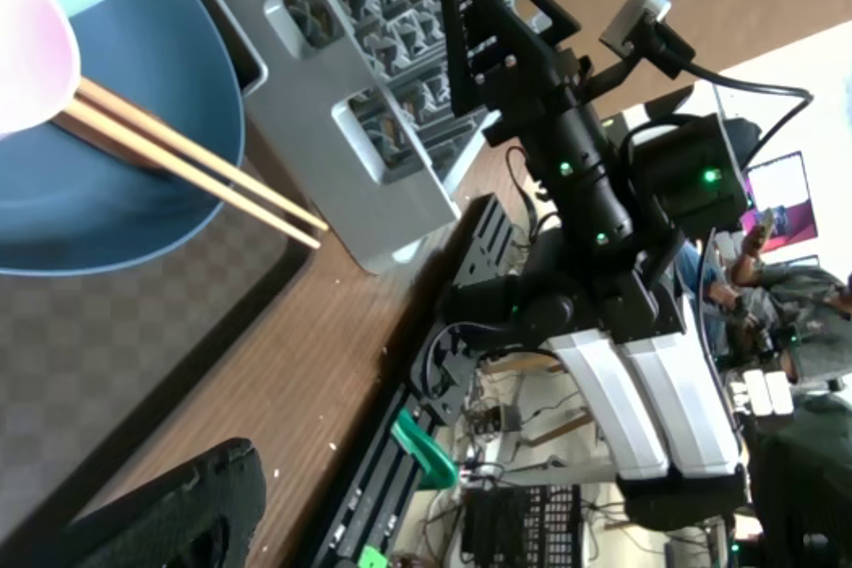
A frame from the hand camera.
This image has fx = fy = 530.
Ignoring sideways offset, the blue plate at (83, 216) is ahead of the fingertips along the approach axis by one hundred sixty-six millimetres.
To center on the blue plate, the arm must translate left.
